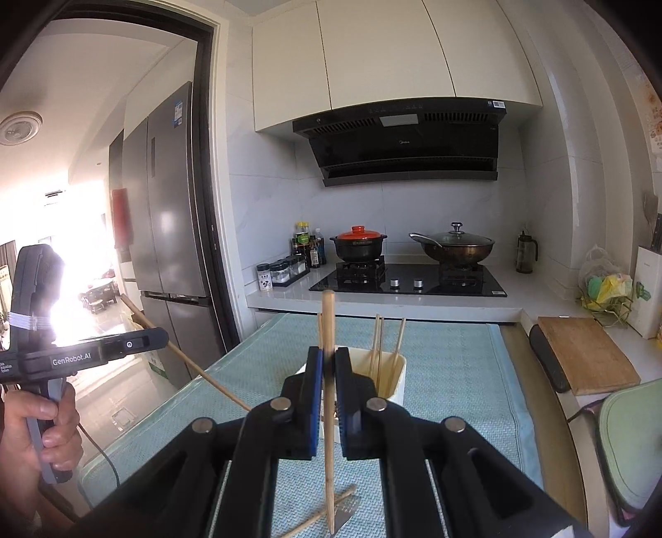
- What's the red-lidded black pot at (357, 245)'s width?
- 19.7 centimetres.
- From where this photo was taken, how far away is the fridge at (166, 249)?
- 107.5 centimetres.
